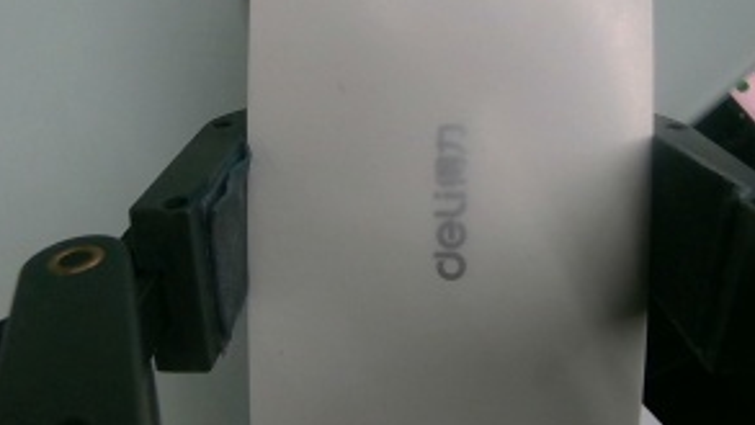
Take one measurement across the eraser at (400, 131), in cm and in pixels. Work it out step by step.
Physical size ≈ 6.3 cm
Edge pixels: (251, 131), (653, 131)
Size in pixels = 653 − 251 = 402 px
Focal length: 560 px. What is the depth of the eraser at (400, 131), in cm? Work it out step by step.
Depth = focal length × physical size / size in pixels = 560 × 6.3 / 402 = 8.8 cm
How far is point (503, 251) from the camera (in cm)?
8.7
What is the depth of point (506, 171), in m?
0.087
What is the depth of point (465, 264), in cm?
8.7
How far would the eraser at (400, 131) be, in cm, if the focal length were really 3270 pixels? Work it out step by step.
Depth = focal length × physical size / size in pixels = 3270 × 6.3 / 402 = 51.2 cm
